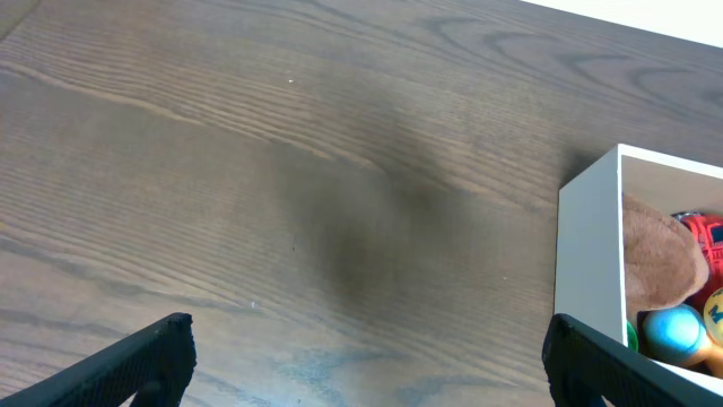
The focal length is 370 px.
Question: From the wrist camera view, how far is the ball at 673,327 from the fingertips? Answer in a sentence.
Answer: The ball at 673,327 is 36.4 centimetres away.

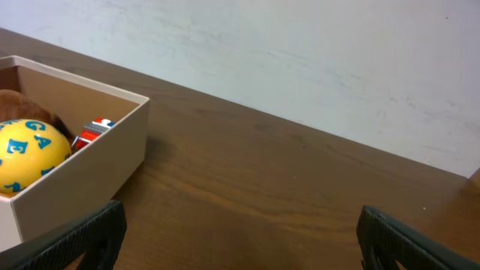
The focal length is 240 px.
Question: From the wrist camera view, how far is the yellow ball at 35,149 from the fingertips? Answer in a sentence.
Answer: The yellow ball at 35,149 is 19.0 centimetres away.

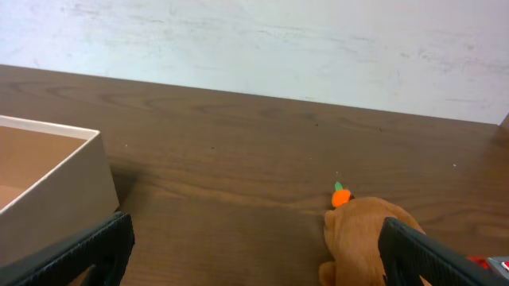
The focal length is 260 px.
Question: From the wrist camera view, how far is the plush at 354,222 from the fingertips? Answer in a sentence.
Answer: The plush at 354,222 is 15.9 centimetres away.

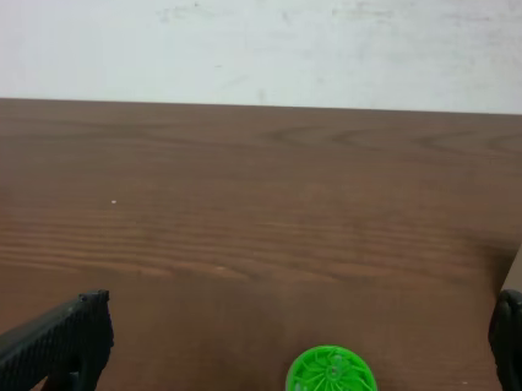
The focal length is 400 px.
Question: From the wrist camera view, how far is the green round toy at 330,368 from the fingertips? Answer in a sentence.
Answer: The green round toy at 330,368 is 15.8 centimetres away.

